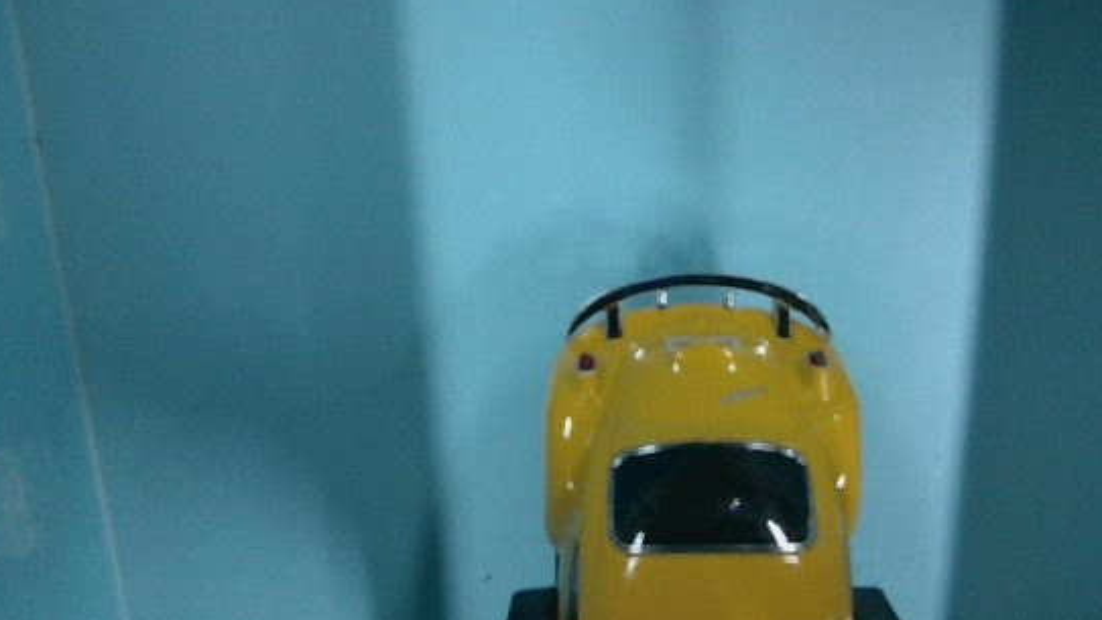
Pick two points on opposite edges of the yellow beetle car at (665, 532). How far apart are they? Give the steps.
Actual size ≈ 4.3 cm
Endpoints: (549, 532), (850, 532)
Size in the image = 850 - 549 = 301 px
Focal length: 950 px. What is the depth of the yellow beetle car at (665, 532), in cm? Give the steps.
Depth = focal length · actual size / size in the image = 950 · 4.3 / 301 = 13.6 cm
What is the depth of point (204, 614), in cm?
17.7
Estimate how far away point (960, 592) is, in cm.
19.0
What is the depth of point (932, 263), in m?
0.17
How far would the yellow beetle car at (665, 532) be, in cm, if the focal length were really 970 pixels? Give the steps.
Depth = focal length · actual size / size in the image = 970 · 4.3 / 301 = 13.9 cm
